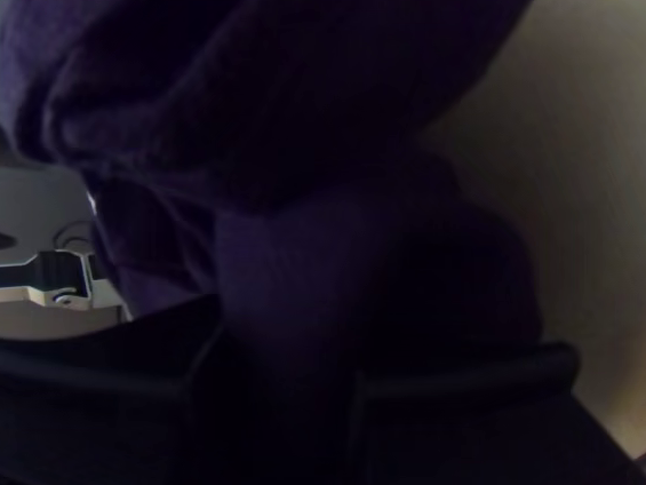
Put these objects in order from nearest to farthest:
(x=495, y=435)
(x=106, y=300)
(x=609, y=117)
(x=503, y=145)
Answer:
(x=495, y=435) < (x=609, y=117) < (x=503, y=145) < (x=106, y=300)

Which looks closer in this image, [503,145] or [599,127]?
[599,127]

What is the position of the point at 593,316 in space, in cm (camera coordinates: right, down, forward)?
(6.5, 2.0, 7.6)

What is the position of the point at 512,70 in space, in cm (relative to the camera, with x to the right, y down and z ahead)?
(4.8, -4.0, 8.1)

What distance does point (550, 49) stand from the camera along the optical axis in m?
0.07

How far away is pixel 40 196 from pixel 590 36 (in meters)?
1.41

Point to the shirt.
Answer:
[279,77]

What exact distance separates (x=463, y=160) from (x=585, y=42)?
4.3 cm

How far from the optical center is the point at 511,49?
3.11 inches

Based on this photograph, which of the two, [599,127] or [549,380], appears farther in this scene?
[599,127]

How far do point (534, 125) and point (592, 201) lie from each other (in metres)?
0.02

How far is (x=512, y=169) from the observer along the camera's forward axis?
88mm

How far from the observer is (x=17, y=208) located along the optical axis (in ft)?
3.33

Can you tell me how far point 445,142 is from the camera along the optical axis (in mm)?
97

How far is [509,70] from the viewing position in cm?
8.2

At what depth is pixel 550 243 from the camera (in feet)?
0.27

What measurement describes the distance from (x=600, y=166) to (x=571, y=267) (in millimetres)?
24

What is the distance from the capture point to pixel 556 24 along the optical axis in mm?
69
